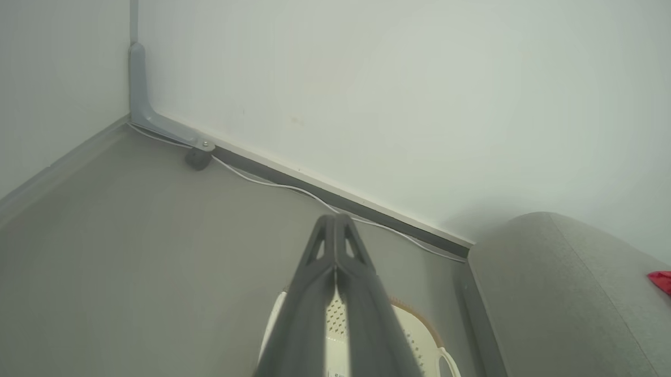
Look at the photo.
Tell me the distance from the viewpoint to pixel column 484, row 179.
Looking through the camera, pixel column 484, row 179 is about 29.3 inches away.

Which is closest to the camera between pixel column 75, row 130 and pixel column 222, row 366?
Comparing how far pixel column 75, row 130 and pixel column 222, row 366 are from the camera, the nearer is pixel column 222, row 366.

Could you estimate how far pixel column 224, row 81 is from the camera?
Pixel column 224, row 81 is at a depth of 26.3 inches.

